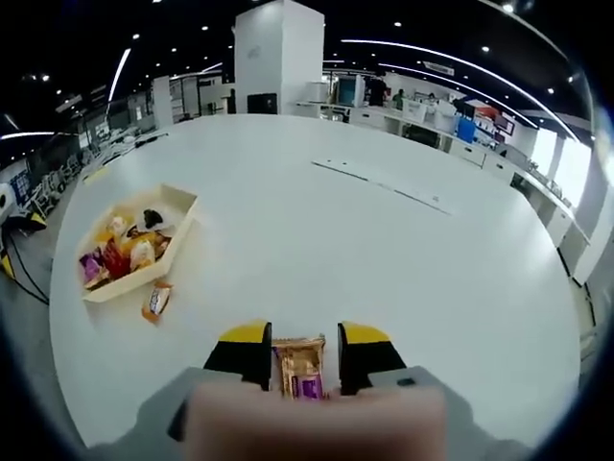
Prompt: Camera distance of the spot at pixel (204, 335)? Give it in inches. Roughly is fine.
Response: I'd say 5 inches.

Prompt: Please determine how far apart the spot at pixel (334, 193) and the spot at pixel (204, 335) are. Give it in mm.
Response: I'd say 259 millimetres.

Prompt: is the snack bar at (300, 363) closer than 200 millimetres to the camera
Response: Yes.

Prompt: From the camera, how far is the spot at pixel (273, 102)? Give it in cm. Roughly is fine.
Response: 230 centimetres, roughly.

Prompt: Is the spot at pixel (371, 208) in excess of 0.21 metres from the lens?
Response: Yes.

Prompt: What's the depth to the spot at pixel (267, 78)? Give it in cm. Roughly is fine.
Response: 220 centimetres from the camera.

